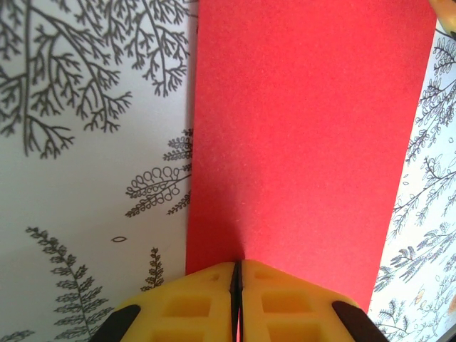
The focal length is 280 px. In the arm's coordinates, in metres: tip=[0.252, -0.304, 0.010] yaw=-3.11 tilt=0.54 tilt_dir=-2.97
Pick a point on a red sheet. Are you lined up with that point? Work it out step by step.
Red sheet: pixel (309, 85)
Going straight down, the gripper lands at: (235, 273)
Offset right in the image ≈ 0.025 m
Offset up in the image ≈ 0.060 m
Image right, in the arm's axes = (cos(yaw), sin(yaw)) = (cos(-3.11), sin(-3.11)) = (-1.000, -0.032)
Image up, in the arm's axes = (-sin(yaw), cos(yaw)) = (0.032, -1.000)
Move = offset right · image right + offset up · image up = 0.025 · (-1.000, -0.032) + 0.060 · (0.032, -1.000) = (-0.023, -0.061) m
New position = tip + move = (0.252, -0.304) + (-0.023, -0.061) = (0.229, -0.365) m
Distance to move = √((-0.023)² + (-0.061)²) = 0.065 m
Lined up (within 0.02 m)? 0.065 ≥ 0.02, so no
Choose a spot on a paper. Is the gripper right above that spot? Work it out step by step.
Paper: pixel (97, 73)
Going straight down, the gripper lands at: (235, 273)
Offset right in the image ≈ -0.032 m
Offset up in the image ≈ 0.065 m
Image right, in the arm's axes = (cos(yaw), sin(yaw)) = (cos(-3.11), sin(-3.11)) = (-1.000, -0.032)
Image up, in the arm's axes = (-sin(yaw), cos(yaw)) = (0.032, -1.000)
Move = offset right · image right + offset up · image up = -0.032 · (-1.000, -0.032) + 0.065 · (0.032, -1.000) = (0.034, -0.064) m
New position = tip + move = (0.252, -0.304) + (0.034, -0.064) = (0.286, -0.368) m
Distance to move = √(0.034² + (-0.064)²) = 0.072 m
Lined up (within 0.02 m)? 0.072 ≥ 0.02, so no
